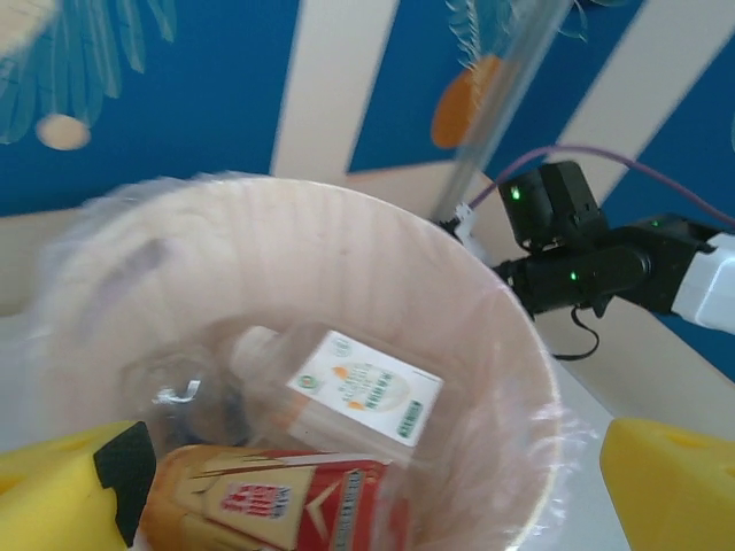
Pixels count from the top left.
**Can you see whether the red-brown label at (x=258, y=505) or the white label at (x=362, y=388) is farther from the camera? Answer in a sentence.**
Between the red-brown label at (x=258, y=505) and the white label at (x=362, y=388), the one lying at greater depth is the white label.

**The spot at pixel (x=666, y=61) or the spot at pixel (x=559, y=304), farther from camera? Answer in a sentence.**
Depth comparison of the spot at pixel (x=666, y=61) and the spot at pixel (x=559, y=304): the farther is the spot at pixel (x=666, y=61).

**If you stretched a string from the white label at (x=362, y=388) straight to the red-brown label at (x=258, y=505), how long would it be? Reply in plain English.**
Straight-line distance, the white label at (x=362, y=388) to the red-brown label at (x=258, y=505): 4 inches.

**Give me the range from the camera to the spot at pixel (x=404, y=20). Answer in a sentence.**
The camera depth at the spot at pixel (x=404, y=20) is 22 inches.

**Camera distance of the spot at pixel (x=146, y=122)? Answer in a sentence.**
Relative to the camera, the spot at pixel (x=146, y=122) sits at a depth of 18 inches.

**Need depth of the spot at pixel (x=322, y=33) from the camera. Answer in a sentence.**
Seen from the camera, the spot at pixel (x=322, y=33) lies at a depth of 20 inches.

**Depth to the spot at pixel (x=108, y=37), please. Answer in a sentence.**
Measured from the camera, the spot at pixel (x=108, y=37) is 15 inches away.

